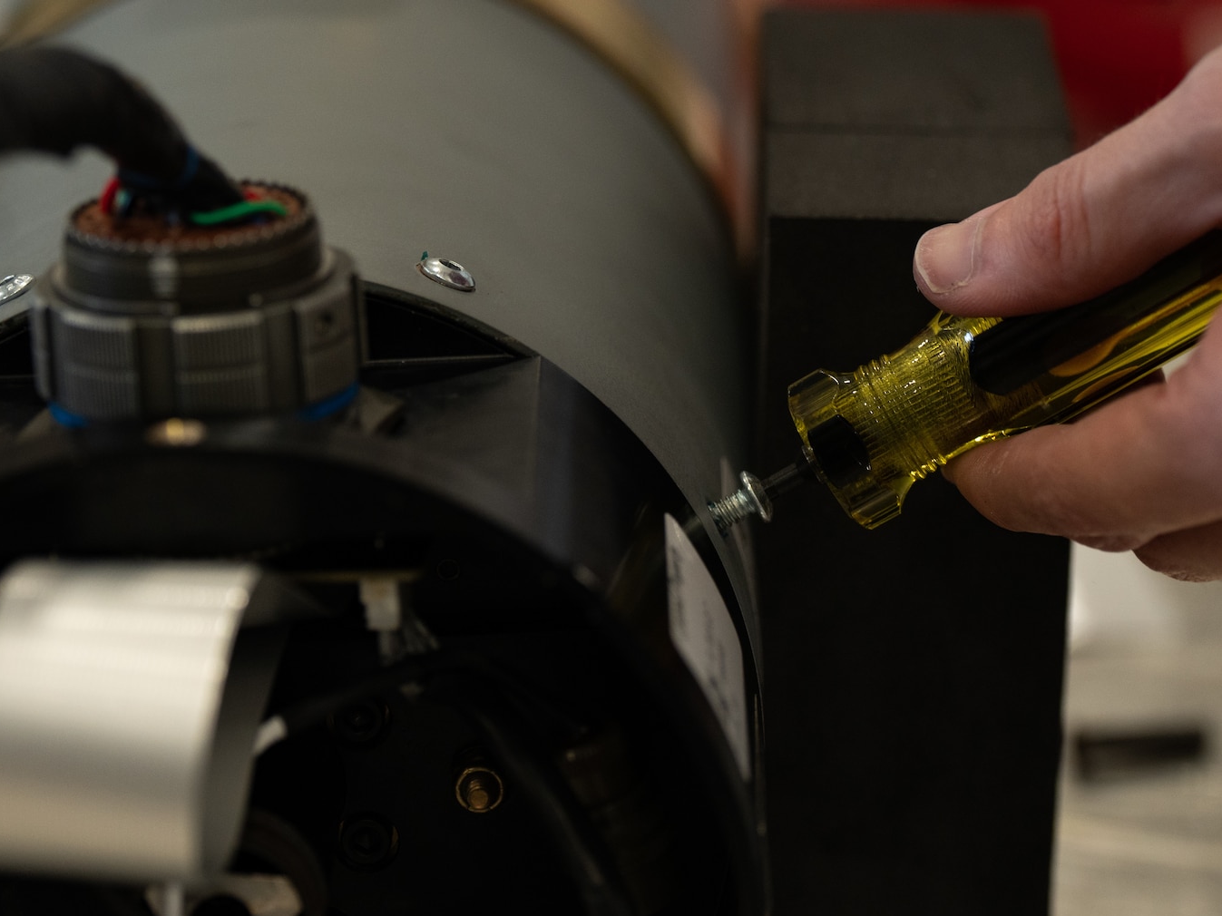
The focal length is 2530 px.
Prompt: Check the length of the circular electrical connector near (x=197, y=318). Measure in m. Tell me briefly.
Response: 0.052 meters end to end.

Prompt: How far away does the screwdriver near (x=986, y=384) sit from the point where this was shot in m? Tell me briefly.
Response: Close to 0.475 meters.

